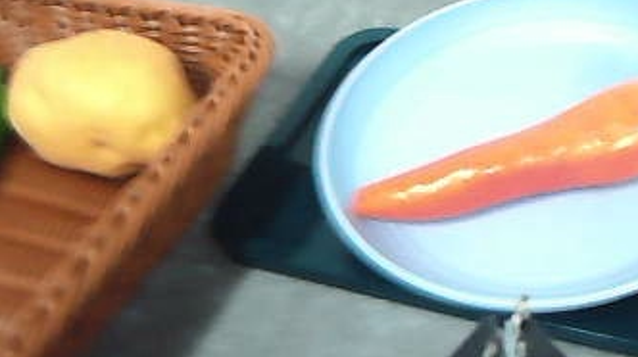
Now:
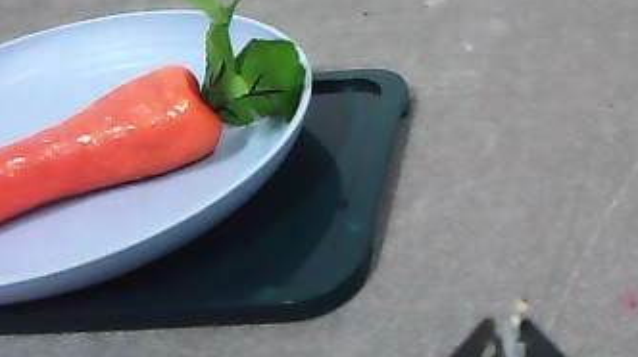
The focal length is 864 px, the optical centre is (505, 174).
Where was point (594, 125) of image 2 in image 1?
out of view
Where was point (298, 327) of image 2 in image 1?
out of view
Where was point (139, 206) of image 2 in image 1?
[597, 214]
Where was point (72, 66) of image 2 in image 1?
[517, 31]
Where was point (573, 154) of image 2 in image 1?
out of view
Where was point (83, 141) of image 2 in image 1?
[563, 152]
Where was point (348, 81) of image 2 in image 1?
out of view
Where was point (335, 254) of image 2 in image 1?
out of view
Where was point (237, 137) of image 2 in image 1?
out of view
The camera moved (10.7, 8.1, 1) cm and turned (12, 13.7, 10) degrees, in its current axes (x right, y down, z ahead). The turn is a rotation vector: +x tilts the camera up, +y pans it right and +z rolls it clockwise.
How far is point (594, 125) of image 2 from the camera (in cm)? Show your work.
In image 1: out of view, so can't triangulate
Estimated depth ~ 37.9 cm
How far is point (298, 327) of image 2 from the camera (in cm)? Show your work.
In image 1: out of view, so can't triangulate
Estimated depth ~ 29.7 cm
